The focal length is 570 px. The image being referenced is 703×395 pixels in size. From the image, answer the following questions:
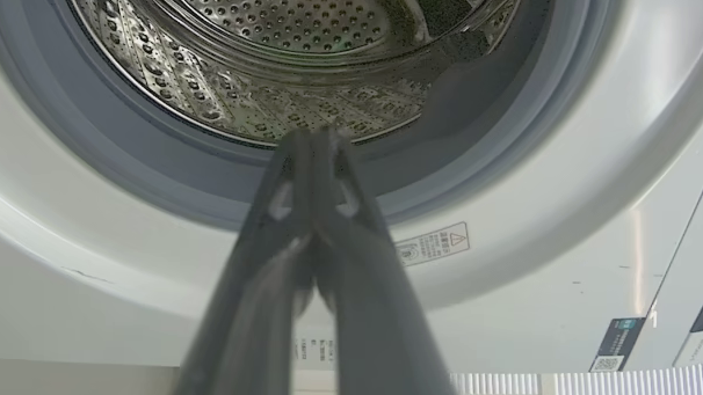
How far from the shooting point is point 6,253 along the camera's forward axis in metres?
0.396

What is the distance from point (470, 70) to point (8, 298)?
0.377m

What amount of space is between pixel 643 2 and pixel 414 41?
45.3 cm

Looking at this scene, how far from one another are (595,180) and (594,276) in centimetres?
7.4

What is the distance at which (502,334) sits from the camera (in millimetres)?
446

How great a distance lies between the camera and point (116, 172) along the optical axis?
37.2cm

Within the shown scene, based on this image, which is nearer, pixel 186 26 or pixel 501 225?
pixel 501 225

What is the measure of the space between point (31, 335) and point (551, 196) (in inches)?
16.02

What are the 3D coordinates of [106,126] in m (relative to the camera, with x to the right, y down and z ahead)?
(-0.159, -0.045, 0.361)

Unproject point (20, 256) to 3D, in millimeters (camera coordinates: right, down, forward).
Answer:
(-232, 42, 398)

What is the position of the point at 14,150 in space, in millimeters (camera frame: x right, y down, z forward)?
(-222, -30, 365)

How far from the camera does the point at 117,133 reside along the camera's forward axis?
36.8cm

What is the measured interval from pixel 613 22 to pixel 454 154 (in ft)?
0.392

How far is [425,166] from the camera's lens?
1.257 ft

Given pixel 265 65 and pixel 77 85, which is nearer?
pixel 77 85

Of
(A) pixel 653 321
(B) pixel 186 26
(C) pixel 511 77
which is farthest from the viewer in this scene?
(B) pixel 186 26

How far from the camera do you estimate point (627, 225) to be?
375mm

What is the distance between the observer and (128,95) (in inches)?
15.92

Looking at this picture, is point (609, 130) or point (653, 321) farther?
point (653, 321)

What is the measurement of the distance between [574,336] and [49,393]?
896mm

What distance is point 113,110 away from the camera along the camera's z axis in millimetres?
377

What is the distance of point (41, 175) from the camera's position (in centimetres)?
37.8

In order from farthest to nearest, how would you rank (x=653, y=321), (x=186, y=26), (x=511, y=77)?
(x=186, y=26) > (x=653, y=321) > (x=511, y=77)
